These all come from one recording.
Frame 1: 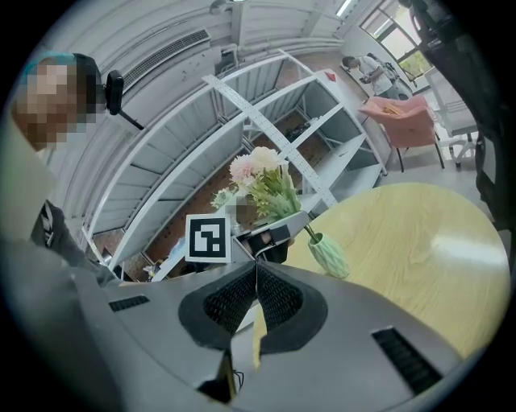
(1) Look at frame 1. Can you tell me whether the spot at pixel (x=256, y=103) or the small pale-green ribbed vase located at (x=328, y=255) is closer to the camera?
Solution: the small pale-green ribbed vase located at (x=328, y=255)
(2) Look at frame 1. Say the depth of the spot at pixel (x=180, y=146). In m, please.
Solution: 1.11 m
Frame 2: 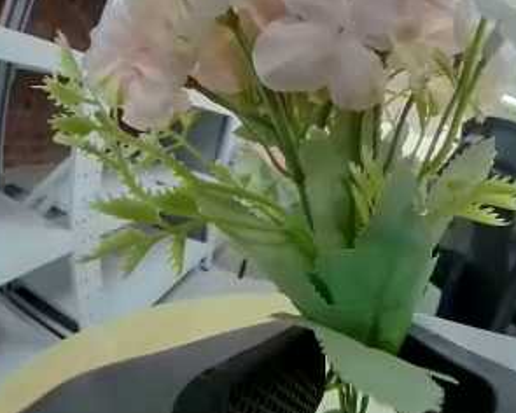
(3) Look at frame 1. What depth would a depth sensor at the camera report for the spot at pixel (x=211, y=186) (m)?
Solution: 1.36 m
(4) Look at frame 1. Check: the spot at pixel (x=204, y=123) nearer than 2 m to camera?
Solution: yes
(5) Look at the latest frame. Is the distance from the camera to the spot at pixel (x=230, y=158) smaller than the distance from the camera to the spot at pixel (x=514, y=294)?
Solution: no
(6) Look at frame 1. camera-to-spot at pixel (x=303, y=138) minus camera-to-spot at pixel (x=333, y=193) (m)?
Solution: -0.58 m
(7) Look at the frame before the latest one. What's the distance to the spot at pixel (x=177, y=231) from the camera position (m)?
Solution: 1.31 m
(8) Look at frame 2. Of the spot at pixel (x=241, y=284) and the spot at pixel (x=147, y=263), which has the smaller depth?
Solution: the spot at pixel (x=147, y=263)
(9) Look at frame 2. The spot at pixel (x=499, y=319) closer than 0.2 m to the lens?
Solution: no
